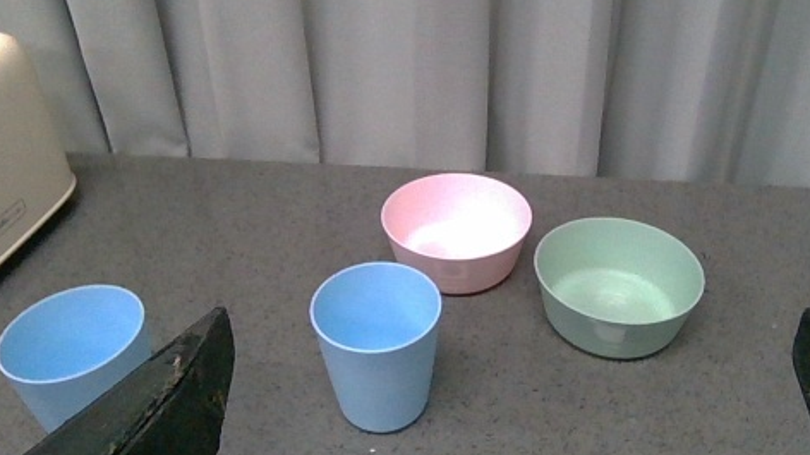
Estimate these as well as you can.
fingertip-to-cup at x=376, y=311 distance (centimeters)	35.8
